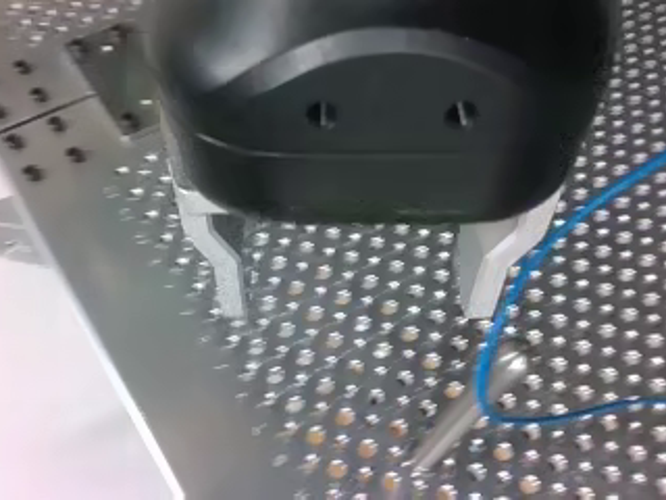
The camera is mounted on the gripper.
Input: How far into the scene is the slim metal post located at (463, 415), counting from the camera?
Output: Approximately 25.1 centimeters.
Input: Can you tell how far pixel (421, 467) is from the camera?
Output: Approximately 32.1 centimeters.
Input: What is the distance between the camera and pixel (606, 392)?
Output: Approximately 36.1 centimeters.
